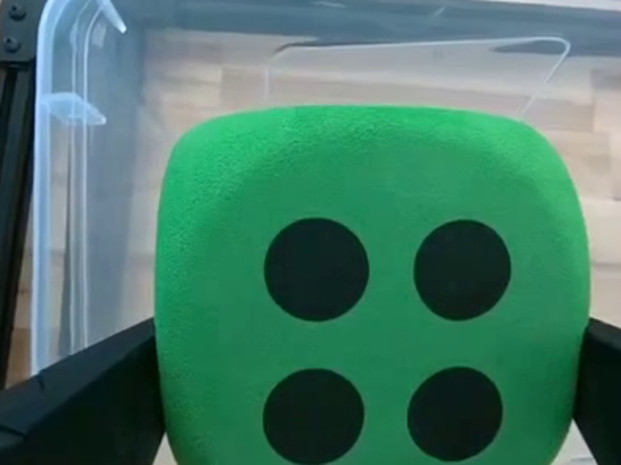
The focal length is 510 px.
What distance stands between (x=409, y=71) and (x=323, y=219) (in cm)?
25.7

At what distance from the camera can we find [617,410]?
8.3 centimetres

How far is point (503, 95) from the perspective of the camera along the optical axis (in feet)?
1.022

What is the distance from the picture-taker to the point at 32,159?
0.280m

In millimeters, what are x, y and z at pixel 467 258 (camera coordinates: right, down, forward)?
(26, 4, 83)

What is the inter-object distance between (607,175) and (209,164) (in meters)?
0.298

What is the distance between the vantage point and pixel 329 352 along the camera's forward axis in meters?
0.084

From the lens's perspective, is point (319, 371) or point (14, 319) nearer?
point (319, 371)

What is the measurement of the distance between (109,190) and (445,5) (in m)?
0.228

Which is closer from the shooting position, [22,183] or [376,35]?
[22,183]

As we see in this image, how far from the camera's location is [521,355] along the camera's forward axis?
8.5 cm

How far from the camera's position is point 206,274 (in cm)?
8.2

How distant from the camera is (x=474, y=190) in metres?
0.082

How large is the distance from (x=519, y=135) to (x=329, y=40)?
0.253 m

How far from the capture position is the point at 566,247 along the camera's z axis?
0.084 metres

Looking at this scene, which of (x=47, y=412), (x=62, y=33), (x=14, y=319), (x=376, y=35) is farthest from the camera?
(x=376, y=35)

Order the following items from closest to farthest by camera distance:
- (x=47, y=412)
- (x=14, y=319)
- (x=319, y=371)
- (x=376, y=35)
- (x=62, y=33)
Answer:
1. (x=47, y=412)
2. (x=319, y=371)
3. (x=62, y=33)
4. (x=14, y=319)
5. (x=376, y=35)

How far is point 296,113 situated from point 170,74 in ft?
0.826

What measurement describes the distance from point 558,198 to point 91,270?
0.255 m

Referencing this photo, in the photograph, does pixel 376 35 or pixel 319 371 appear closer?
pixel 319 371

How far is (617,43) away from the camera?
1.041 feet

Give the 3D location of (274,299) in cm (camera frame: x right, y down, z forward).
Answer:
(-0.6, 1.1, 8.3)

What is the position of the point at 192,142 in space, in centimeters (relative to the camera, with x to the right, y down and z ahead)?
(-2.0, -1.5, 8.5)
